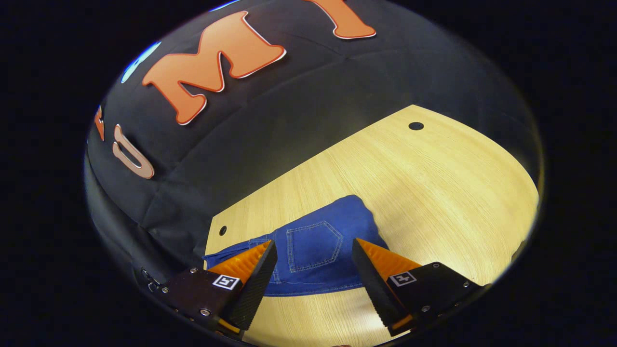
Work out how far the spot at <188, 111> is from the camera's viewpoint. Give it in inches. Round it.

11in

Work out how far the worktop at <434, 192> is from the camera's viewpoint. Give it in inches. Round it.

10in

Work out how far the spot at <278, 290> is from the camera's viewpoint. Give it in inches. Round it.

10in

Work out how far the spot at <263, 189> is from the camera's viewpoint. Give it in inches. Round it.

23in

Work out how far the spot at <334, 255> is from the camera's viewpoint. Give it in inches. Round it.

9in

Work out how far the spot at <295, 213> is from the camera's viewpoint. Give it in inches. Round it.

17in

